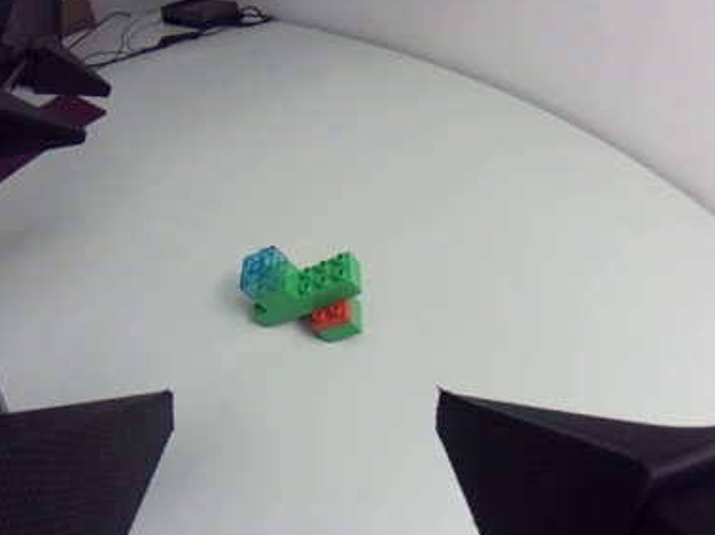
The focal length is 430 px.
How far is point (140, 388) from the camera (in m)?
0.345
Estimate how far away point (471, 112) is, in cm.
61.0
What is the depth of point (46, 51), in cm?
26.7
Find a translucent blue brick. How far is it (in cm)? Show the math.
Location: (261, 275)
Endpoints: (240, 282), (287, 261)
Size in pixels = √((287 − 240)² + (282 − 261)²) = 51 px
Actual size ≈ 4.1 cm
Depth = focal length × actual size ÷ size in pixels = 430 × 4.1 ÷ 51 = 34.6 cm
